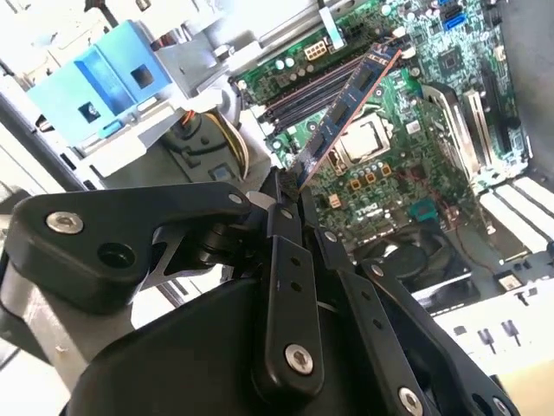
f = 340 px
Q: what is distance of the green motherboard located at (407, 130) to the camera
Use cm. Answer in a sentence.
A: Relative to the camera, the green motherboard located at (407, 130) sits at a depth of 36.6 centimeters.
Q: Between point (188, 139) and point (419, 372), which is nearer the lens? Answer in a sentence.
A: Of point (419, 372) and point (188, 139), the one in front from the camera's view is point (419, 372).
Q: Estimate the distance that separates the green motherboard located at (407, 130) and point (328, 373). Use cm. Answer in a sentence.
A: The distance from the green motherboard located at (407, 130) to point (328, 373) is 34.4 centimeters.
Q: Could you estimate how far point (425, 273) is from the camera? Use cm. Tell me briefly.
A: Point (425, 273) lies at roughly 30.6 centimeters from the camera.
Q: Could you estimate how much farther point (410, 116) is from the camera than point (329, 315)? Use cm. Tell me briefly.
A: Relative to point (329, 315), point (410, 116) is further back by 27.2 centimeters.
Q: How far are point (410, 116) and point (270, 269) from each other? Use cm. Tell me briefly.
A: The Euclidean distance from point (410, 116) to point (270, 269) measures 32.9 centimeters.
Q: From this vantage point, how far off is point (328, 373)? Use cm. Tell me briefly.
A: From the lens, point (328, 373) is about 7.1 centimeters away.
